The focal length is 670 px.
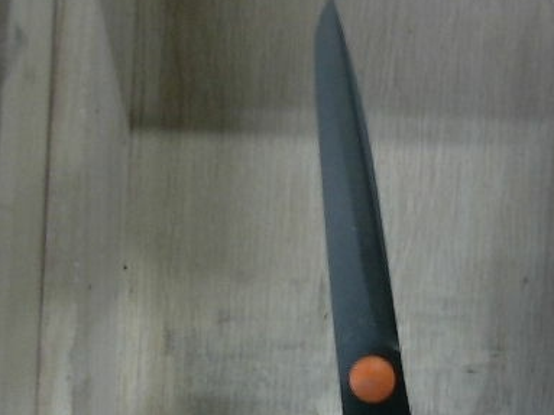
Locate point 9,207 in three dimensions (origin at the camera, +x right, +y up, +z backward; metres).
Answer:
(-0.065, 0.000, -0.169)

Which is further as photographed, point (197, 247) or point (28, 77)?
point (197, 247)

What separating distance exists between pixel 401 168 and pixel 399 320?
0.049 metres

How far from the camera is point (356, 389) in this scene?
0.463 feet

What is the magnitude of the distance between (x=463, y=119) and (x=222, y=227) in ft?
0.280

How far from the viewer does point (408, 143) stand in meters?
0.213

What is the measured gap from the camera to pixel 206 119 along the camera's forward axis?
0.221m

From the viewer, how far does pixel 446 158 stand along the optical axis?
211mm

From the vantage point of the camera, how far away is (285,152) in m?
0.217

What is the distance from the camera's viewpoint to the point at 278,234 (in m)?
0.217

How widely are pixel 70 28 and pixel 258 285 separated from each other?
3.70 inches

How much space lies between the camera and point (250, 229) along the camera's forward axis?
21.9 cm

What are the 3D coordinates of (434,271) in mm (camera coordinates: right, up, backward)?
(51, -20, -211)

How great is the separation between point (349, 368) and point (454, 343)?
7.9 cm

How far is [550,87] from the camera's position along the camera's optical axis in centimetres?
20.8

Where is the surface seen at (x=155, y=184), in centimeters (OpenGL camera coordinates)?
(-3.9, 0.7, -22.2)

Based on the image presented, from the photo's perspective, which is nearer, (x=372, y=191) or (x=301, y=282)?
(x=372, y=191)

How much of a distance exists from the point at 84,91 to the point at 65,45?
1.3 cm

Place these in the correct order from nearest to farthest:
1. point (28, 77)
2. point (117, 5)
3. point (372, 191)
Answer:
point (372, 191)
point (28, 77)
point (117, 5)

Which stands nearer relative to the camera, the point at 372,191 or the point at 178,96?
the point at 372,191

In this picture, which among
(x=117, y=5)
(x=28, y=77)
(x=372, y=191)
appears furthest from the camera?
(x=117, y=5)

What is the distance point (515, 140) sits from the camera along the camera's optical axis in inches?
8.22
